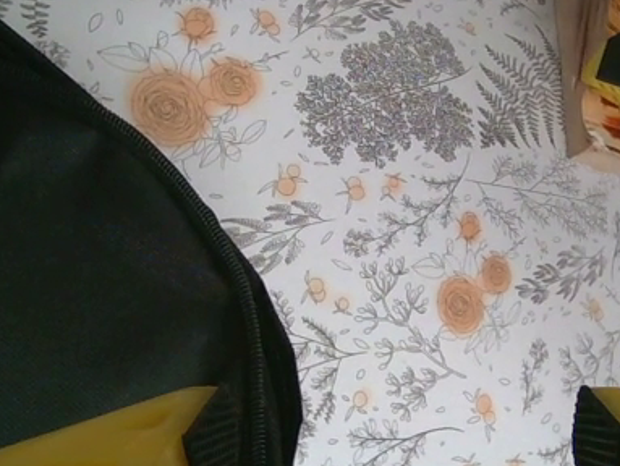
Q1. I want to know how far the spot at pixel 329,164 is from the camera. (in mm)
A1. ~390 mm

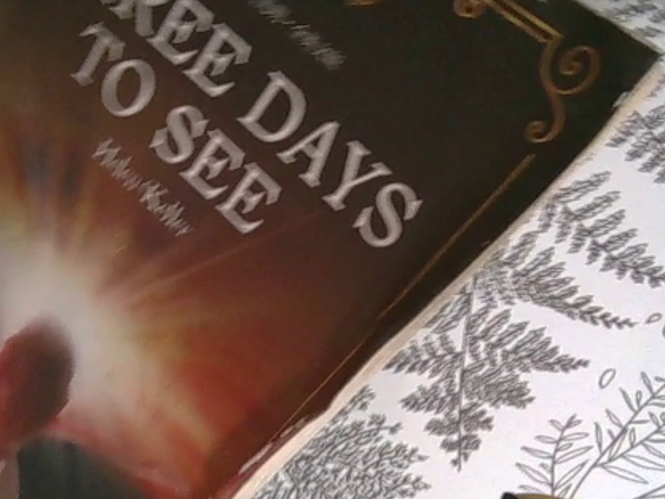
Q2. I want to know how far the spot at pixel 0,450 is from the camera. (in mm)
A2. ~176 mm

